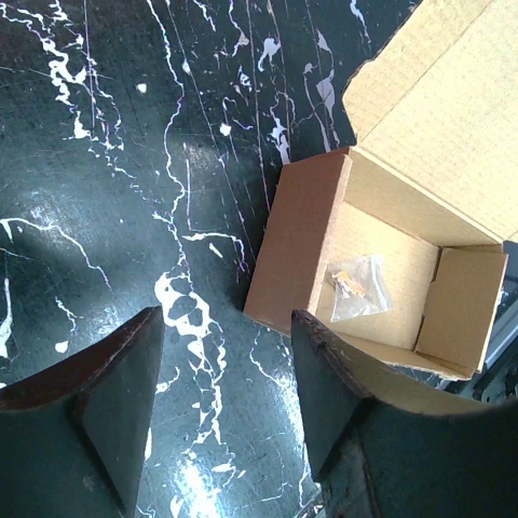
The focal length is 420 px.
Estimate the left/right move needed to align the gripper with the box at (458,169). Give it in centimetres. right 13.0
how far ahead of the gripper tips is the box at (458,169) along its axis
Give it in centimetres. 11.2
